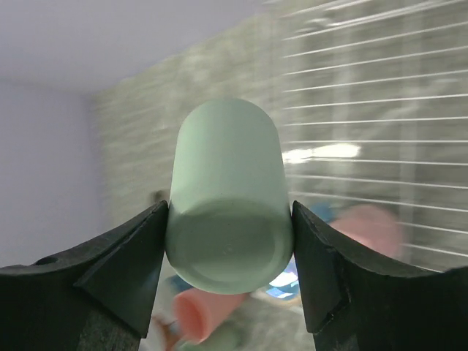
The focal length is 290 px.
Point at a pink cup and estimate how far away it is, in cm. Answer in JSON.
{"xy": [191, 311], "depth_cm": 52.8}
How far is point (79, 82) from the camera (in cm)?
77.6
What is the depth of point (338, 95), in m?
0.445
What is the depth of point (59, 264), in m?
0.072
